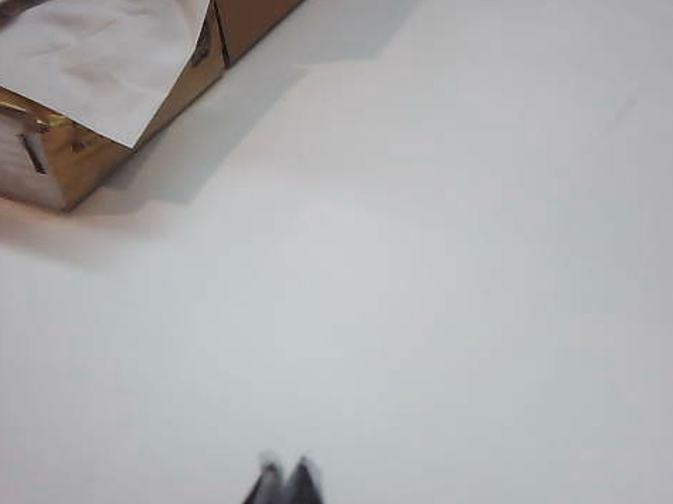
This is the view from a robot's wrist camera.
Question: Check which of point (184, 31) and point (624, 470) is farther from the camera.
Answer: point (184, 31)

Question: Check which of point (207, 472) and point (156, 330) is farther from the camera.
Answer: point (156, 330)

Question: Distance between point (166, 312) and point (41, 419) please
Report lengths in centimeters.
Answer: 6cm

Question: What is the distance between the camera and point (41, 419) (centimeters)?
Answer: 22cm

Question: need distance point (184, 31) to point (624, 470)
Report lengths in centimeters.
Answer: 26cm

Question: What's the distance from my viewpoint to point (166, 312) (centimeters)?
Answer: 25cm

